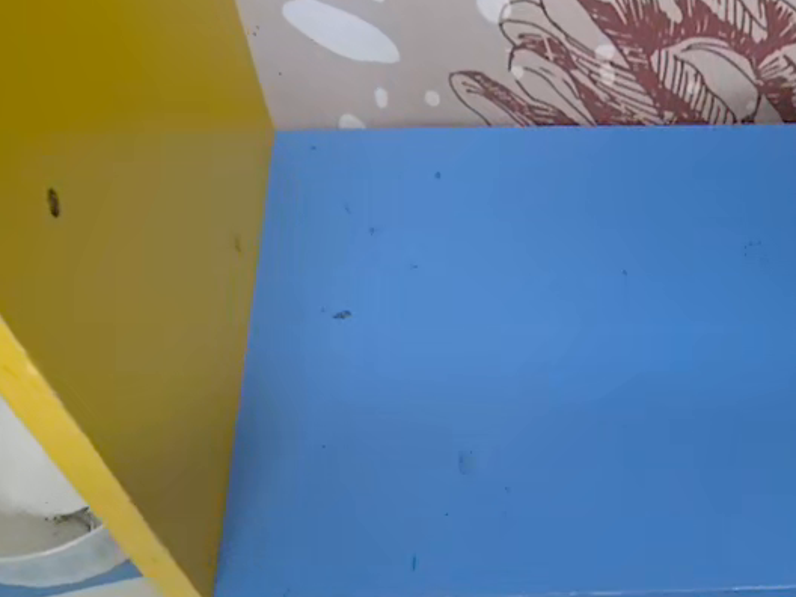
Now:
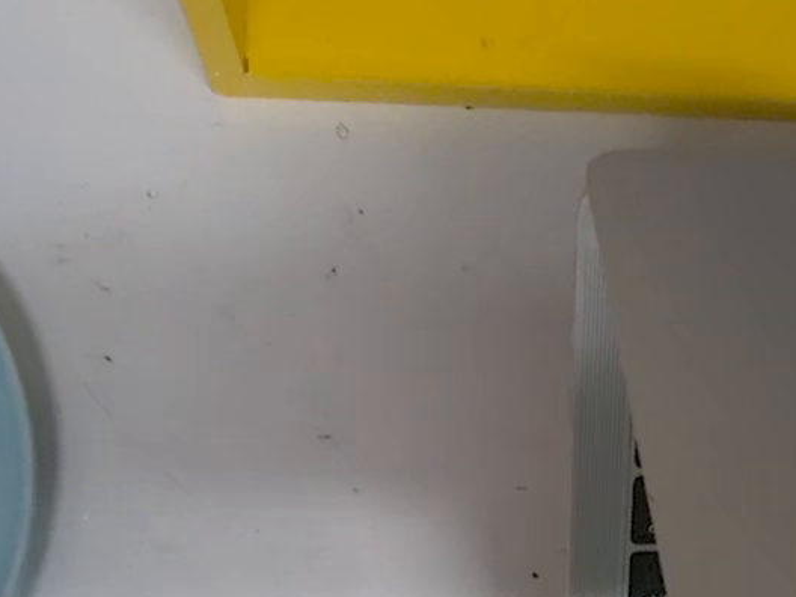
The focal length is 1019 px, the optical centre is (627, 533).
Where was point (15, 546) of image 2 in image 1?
out of view
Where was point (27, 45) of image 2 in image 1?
out of view
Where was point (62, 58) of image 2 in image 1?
out of view
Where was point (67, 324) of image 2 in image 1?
out of view
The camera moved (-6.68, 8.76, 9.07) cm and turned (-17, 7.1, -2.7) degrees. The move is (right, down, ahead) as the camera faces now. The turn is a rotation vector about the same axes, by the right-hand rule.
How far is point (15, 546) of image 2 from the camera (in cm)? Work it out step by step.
Match in image 1: out of view, so can't triangulate
Estimated depth ≈ 29.7 cm
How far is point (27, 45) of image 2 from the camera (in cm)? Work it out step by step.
Match in image 1: out of view, so can't triangulate
Estimated depth ≈ 33.2 cm
